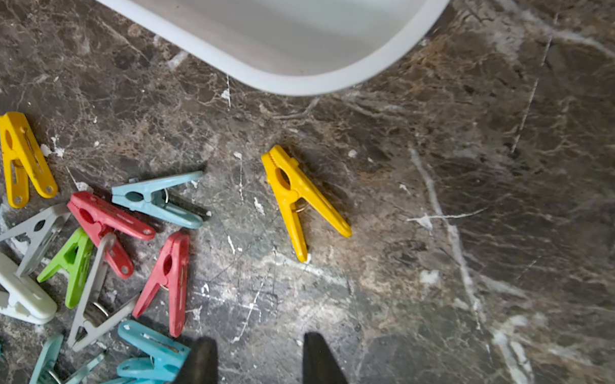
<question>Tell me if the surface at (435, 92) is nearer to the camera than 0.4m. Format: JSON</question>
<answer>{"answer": true}</answer>
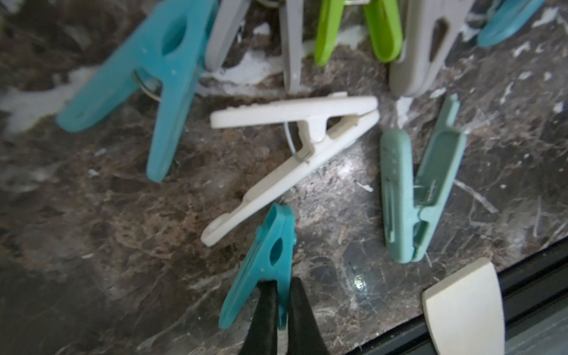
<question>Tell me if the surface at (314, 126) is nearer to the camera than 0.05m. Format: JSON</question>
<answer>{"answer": false}</answer>
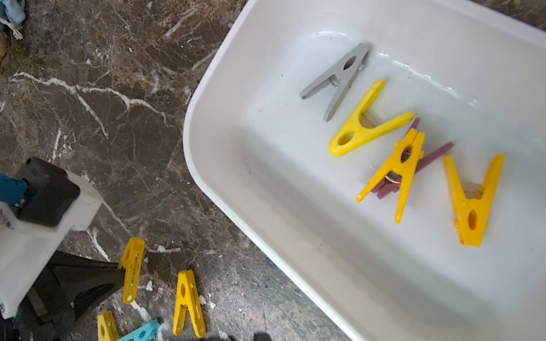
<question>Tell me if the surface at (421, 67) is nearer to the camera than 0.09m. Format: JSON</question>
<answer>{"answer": false}</answer>
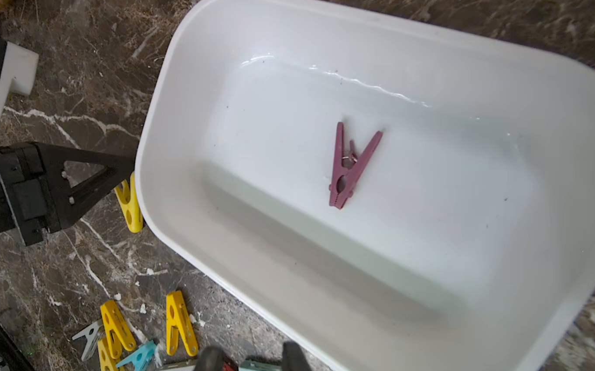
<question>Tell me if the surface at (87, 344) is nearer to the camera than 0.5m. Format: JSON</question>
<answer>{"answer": true}</answer>
